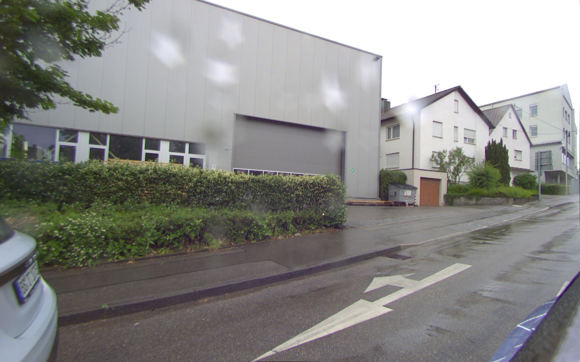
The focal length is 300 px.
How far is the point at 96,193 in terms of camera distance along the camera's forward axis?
6982 mm

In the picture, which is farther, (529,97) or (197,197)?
(529,97)

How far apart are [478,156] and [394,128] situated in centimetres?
885

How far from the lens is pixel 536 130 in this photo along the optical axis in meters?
50.8

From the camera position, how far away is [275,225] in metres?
7.69

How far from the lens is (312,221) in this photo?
856cm

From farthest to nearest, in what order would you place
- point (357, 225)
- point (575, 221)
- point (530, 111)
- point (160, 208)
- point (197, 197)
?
point (530, 111) → point (575, 221) → point (357, 225) → point (197, 197) → point (160, 208)

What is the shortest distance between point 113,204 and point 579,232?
1352 cm

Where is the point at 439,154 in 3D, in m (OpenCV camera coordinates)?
(14.05, -2.03, 27.45)

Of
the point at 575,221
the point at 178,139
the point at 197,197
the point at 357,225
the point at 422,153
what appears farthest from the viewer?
the point at 422,153

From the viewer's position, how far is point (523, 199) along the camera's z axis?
22.6m

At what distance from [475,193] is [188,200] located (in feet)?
73.2

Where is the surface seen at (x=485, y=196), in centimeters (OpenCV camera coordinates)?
(1462, 131, 2194)

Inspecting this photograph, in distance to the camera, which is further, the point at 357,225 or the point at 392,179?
the point at 392,179

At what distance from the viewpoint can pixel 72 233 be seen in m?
5.03

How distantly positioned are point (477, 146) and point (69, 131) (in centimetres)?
3424

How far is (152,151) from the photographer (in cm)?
1579

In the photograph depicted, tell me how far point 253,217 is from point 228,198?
136 centimetres

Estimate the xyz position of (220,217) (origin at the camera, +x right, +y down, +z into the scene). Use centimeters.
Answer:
(-149, 89, 683)

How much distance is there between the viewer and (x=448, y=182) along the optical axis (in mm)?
24071

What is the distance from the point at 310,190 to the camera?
8.70 metres

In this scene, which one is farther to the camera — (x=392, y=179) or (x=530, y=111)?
(x=530, y=111)

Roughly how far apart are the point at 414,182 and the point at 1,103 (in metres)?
22.7
